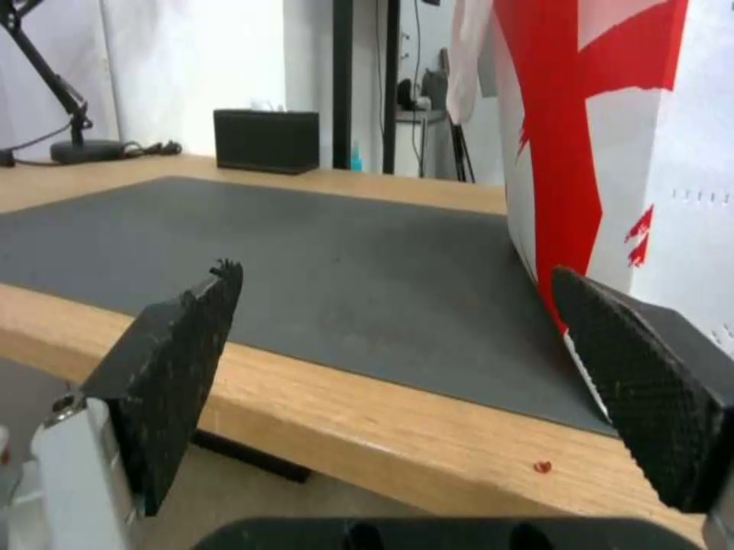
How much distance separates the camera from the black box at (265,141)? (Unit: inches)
Approx. 31.5 inches
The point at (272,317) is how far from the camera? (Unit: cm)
Approx. 30.8 centimeters
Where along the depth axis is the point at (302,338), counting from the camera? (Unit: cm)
Approx. 28.4 centimeters
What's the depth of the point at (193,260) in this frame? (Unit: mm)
Approx. 397 millimeters
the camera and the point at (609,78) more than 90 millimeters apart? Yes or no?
Yes
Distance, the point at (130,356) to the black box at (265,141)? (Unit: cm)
Approx. 77.6 centimeters
